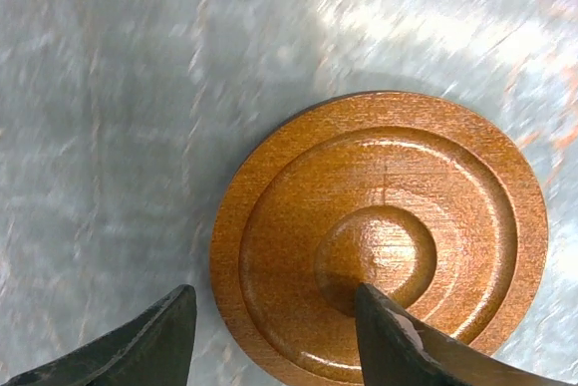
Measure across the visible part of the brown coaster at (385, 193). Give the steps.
Real size ≈ 11.1 cm
Edges: (216, 299), (536, 180)
Size in the image = √((536 − 216)² + (299 − 180)²) = 341 px
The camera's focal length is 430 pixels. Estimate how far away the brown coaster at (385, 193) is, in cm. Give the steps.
Distance = focal length × real size ÷ size in the image = 430 × 11.1 ÷ 341 = 14.0 cm
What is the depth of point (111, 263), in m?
0.152
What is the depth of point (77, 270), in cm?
15.3
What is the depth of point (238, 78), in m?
0.131
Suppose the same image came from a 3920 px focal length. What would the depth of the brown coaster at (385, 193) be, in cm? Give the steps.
Distance = focal length × real size ÷ size in the image = 3920 × 11.1 ÷ 341 = 127.6 cm
